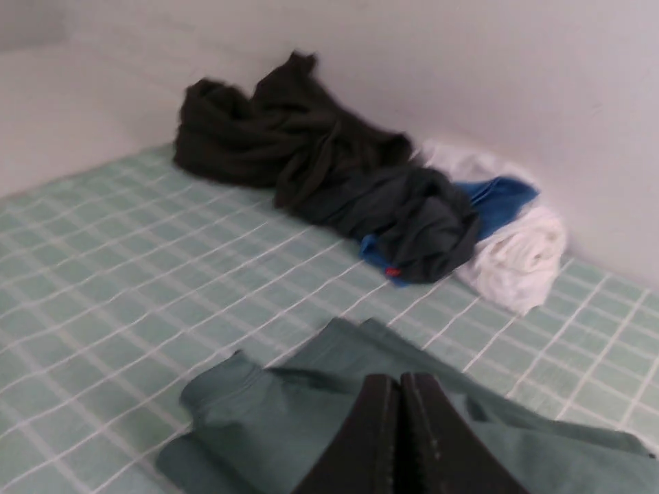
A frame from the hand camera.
### Can you tell if the surface at (257, 377) is more than 220 mm away from the camera?
Yes.

### What distance is the surface at (12, 437) from the camera at? Tell me briefly.
About 526 mm from the camera.

### How far is the surface at (263, 435) from me, looking through this camera? Tell me briefly.
462 mm or so.

### Along the viewing direction, how far away is the surface at (252, 38)? Tell me briefly.
Depth: 1054 mm.

### Depth of the surface at (128, 148) from the viewer? Tell me briefly.
Around 1042 mm.

### Based on this photo, what's the distance between the surface at (12, 437) and the surface at (257, 377)? Tell me briefly.
Around 203 mm, point to point.

